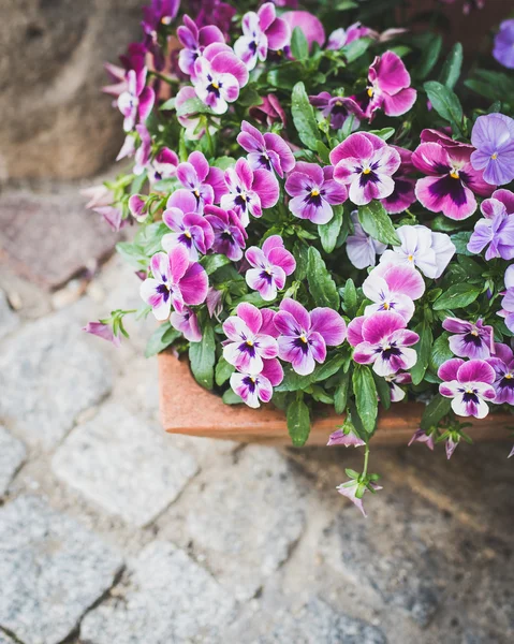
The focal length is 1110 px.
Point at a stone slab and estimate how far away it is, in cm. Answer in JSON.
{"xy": [125, 465], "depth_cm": 75.8}
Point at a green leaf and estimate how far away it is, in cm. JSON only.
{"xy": [304, 117], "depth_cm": 60.2}
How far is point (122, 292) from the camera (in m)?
0.862
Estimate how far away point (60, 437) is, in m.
0.775
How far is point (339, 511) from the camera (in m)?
0.736
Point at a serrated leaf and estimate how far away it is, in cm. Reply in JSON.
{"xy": [365, 396], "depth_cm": 57.8}
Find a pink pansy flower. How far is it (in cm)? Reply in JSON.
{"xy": [448, 177], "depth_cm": 57.9}
